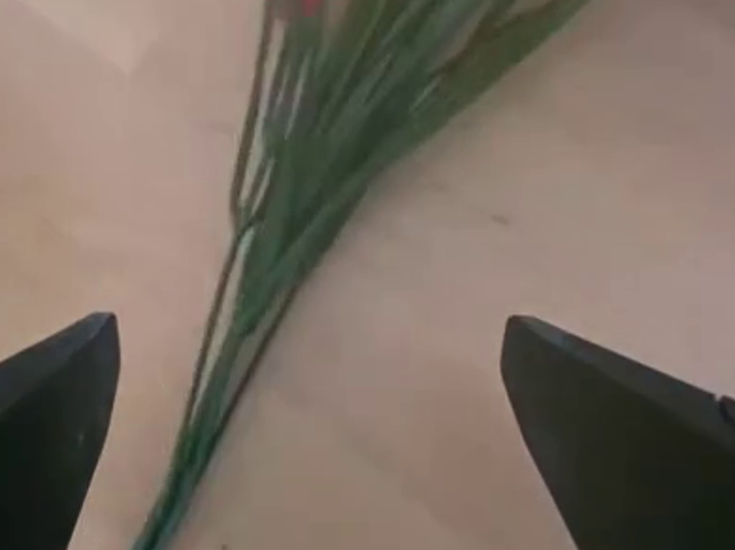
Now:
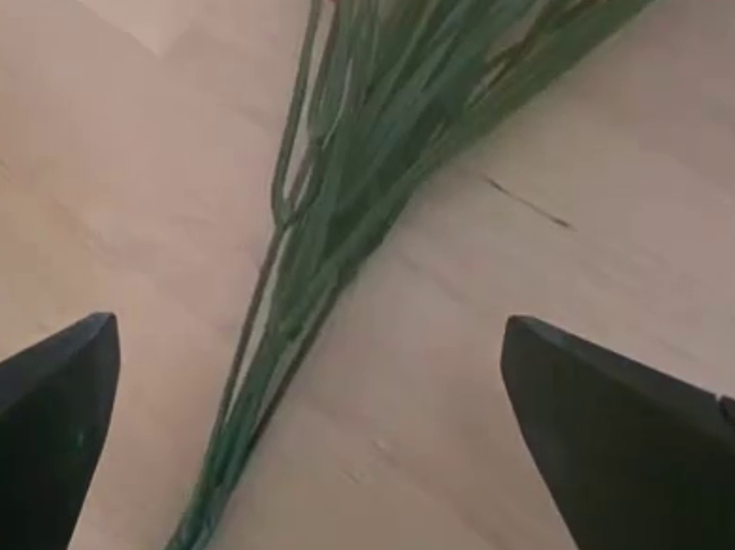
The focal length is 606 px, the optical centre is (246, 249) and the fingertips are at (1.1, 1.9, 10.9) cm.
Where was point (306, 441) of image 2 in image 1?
[274, 430]
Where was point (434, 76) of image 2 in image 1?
[375, 89]
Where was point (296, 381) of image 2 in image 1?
[259, 373]
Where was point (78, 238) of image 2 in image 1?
[55, 244]
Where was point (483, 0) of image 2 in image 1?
[417, 19]
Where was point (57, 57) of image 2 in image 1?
[35, 78]
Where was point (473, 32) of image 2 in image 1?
[411, 48]
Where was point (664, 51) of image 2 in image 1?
[596, 63]
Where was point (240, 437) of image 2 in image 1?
[207, 425]
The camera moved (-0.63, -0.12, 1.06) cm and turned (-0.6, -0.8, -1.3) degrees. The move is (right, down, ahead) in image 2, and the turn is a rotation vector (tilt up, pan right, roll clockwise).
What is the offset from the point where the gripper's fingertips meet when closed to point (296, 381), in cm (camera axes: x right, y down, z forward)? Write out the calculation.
Same point in image 1: (259, 373)
Lens distortion: small
With the camera's turn undone = (259, 373) rotated by (0.6, 0.8, 1.3) degrees = (265, 367)
Shift in x = 265 - 296 = -31 px
Pixels from centre = 265 - 246 = 19 px
Depth = (focal length * move right - pixels from centre * move ahead) / shift = (606 * (-0.63) - 19 * 1.06) / (-31) = (-381.78 - 20.14) / (-31) = -401.92 / (-31) = 13.0 cm
Right of the camera = (x - centre x) * depth / focal length = (296 - 246) * 13.0 / 606 = 1.1 cm
Down from the camera = (y - centre y) * depth / focal length = (381 - 249) * 13.0 / 606 = 2.8 cm
Offset = (right, down, depth) - fingertips = (1.1, 2.8, 13.0) - (1.1, 1.9, 10.9) = (0.0, 0.9, 2.1) cm
Between the fingers? no
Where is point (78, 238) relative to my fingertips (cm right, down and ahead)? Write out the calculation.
Same point in image 1: (55, 244)
Lens distortion: small
With the camera's turn undone = (55, 244) rotated by (0.6, 0.8, 1.3) degrees = (64, 233)
Shift in x = 64 - 78 = -14 px
Pixels from centre = 64 - 246 = -182 px
Depth = (focal length * move right - pixels from centre * move ahead) / shift = (606 * (-0.63) - (-182) * 1.06) / (-14) = (-381.78 - (-192.92)) / (-14) = -188.86 / (-14) = 13.5 cm
Right of the camera = (x - centre x) * depth / focal length = (78 - 246) * 13.5 / 606 = -3.7 cm
Down from the camera = (y - centre y) * depth / focal length = (238 - 249) * 13.5 / 606 = -0.2 cm
Offset = (right, down, depth) - fingertips = (-3.7, -0.2, 13.5) - (1.1, 1.9, 10.9) = (-4.8, -2.1, 2.6) cm
Between the fingers? no
